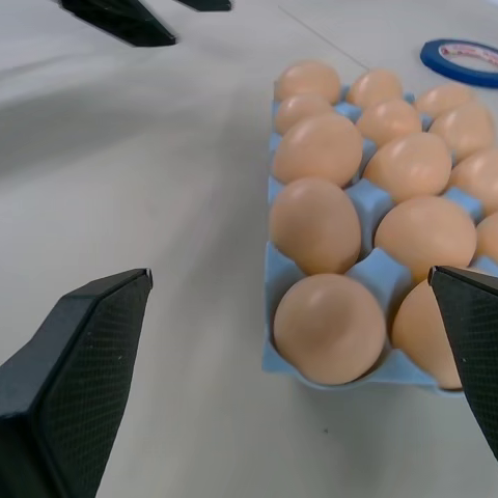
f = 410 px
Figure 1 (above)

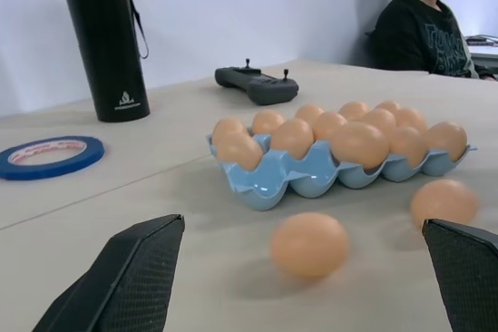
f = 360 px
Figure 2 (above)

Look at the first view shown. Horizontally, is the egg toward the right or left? right
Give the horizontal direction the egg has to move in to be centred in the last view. left
